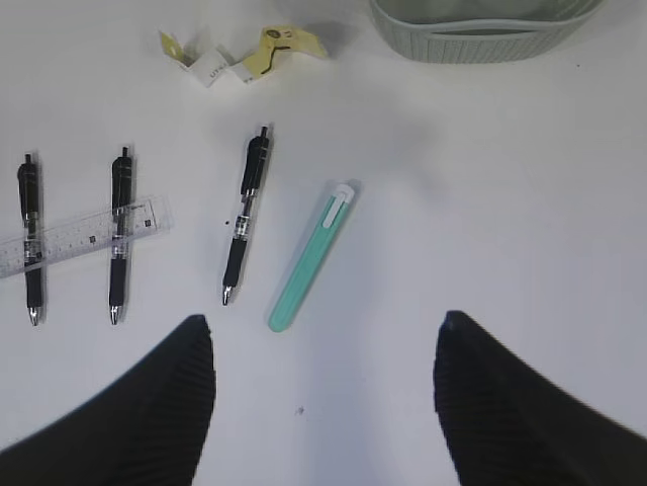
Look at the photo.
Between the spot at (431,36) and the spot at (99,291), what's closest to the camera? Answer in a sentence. Of the two, the spot at (431,36) and the spot at (99,291), the one nearest the camera is the spot at (431,36).
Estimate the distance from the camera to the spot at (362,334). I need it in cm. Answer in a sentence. As far as I can tell, the spot at (362,334) is 38 centimetres from the camera.
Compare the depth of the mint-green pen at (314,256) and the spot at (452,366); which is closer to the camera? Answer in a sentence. Between the mint-green pen at (314,256) and the spot at (452,366), the one more in the foreground is the spot at (452,366).
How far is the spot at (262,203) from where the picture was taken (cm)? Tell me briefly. The spot at (262,203) sits 41 centimetres from the camera.
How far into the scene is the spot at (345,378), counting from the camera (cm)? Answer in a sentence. From where the picture was taken, the spot at (345,378) is about 38 centimetres away.
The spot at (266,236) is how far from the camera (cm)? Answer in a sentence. The spot at (266,236) lies at roughly 40 centimetres from the camera.
